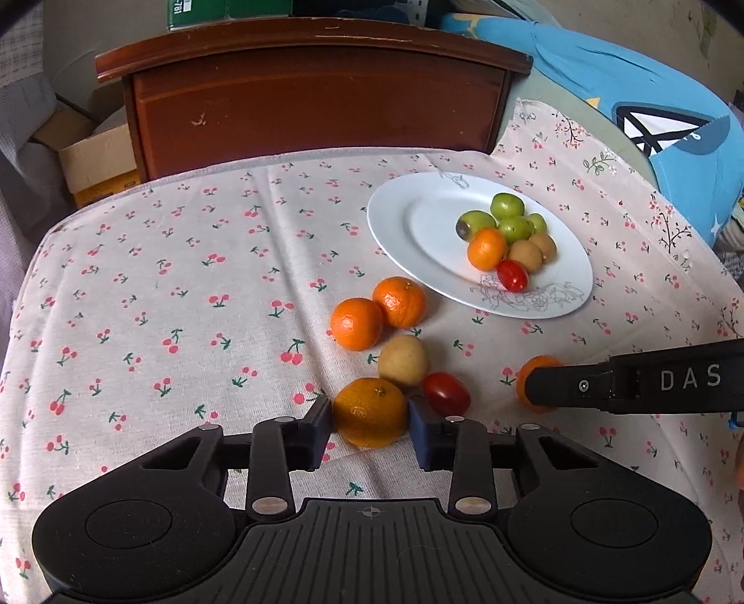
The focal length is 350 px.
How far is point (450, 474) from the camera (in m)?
0.152
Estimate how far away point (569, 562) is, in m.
0.040
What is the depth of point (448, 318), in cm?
22.2
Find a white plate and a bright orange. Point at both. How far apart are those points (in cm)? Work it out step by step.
White plate: at (414, 213), depth ≈ 29.4 cm
Bright orange: at (357, 321), depth ≈ 18.2 cm
Difference in the image plane ≈ 10.6 cm
Depth difference = 29.4 - 18.2 = 11.2 cm
Straight-line distance = sqrt(difference in the image plane^2 + depth difference^2) = sqrt(10.6^2 + 11.2^2) = 15.4 cm
